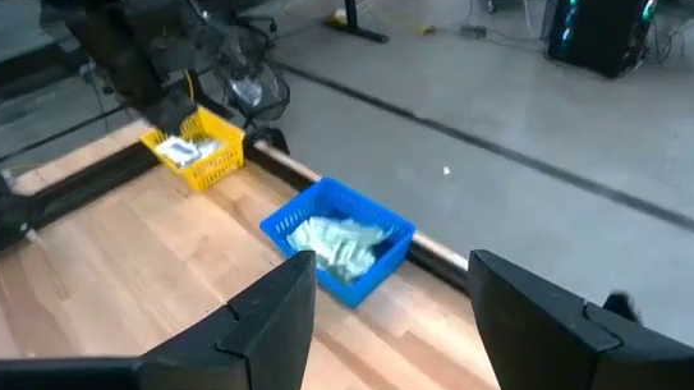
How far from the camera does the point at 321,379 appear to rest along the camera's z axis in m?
0.401

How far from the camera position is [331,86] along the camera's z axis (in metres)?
2.712

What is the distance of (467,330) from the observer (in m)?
0.417

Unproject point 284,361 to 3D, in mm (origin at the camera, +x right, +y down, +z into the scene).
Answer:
(-11, 30, 76)

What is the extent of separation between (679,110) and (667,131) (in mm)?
224

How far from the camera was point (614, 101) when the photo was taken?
220.0 cm

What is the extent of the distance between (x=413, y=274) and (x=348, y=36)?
10.345ft

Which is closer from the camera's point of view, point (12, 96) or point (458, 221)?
point (458, 221)

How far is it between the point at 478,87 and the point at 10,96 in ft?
10.568

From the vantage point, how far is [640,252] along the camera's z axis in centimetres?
145.9

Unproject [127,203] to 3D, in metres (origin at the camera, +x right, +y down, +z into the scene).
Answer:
(-0.339, 0.014, 0.644)

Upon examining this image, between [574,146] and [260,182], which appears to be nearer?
[260,182]

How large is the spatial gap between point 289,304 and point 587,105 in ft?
8.412

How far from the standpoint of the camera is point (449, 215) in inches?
67.67

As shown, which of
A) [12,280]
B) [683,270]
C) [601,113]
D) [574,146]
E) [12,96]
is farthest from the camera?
[12,96]

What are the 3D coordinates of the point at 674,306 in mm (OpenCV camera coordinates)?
(1055, 359, 1290)

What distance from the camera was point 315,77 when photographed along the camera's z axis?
283.4 cm

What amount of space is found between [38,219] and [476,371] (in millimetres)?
642

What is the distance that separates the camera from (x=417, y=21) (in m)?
3.398

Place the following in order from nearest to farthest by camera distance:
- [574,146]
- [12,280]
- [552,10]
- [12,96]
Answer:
[12,280] → [574,146] → [552,10] → [12,96]

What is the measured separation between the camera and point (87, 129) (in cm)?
252.2

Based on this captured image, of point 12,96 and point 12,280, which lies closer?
point 12,280

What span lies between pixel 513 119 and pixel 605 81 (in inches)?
27.37
